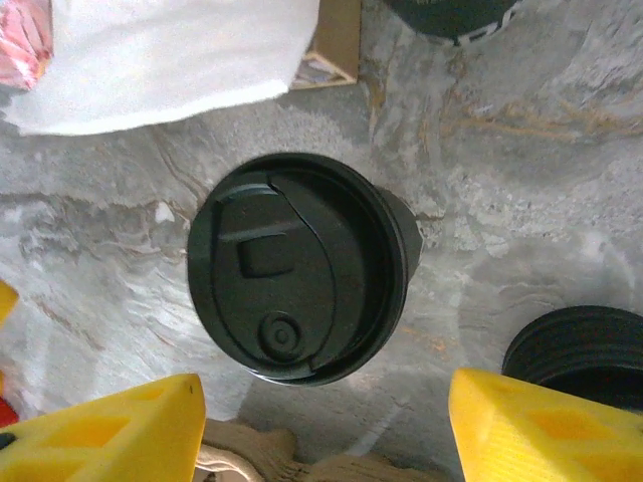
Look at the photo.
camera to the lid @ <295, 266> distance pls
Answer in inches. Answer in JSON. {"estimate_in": 5.2}
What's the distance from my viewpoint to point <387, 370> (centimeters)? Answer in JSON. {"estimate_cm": 25.8}
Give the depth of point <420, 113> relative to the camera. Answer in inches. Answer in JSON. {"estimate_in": 9.1}
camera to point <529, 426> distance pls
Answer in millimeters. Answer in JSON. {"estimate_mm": 64}
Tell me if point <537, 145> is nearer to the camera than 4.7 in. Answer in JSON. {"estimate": false}
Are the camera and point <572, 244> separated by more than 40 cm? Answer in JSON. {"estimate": false}
